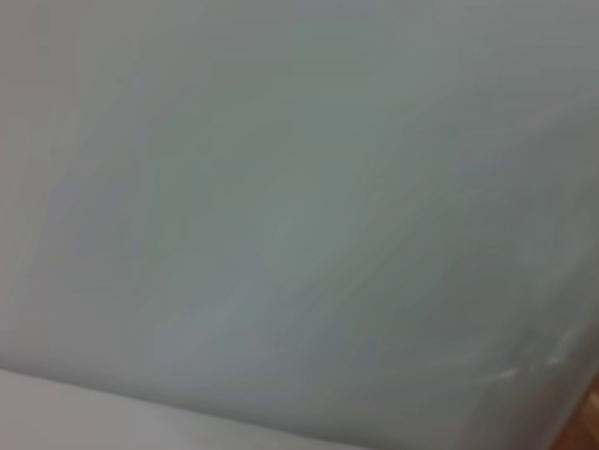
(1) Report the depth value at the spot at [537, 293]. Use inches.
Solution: 20.7 in
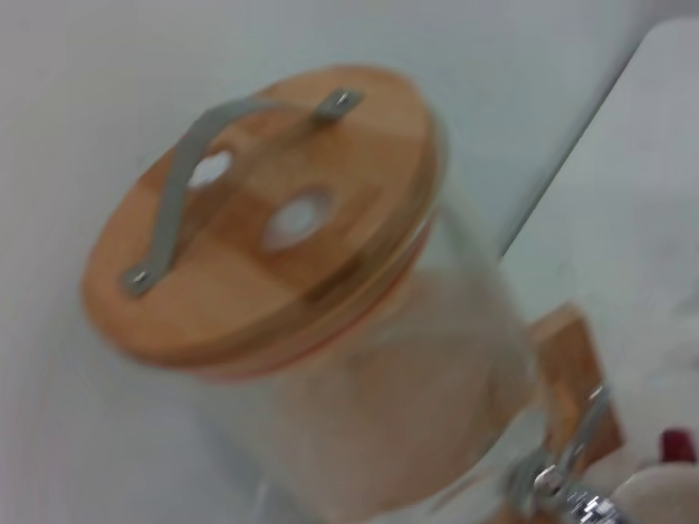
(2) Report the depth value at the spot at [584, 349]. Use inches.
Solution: 15.6 in
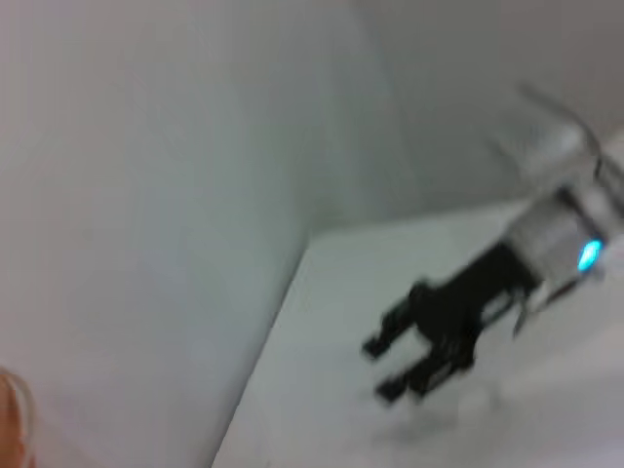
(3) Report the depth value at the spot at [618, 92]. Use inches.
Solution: 39.2 in
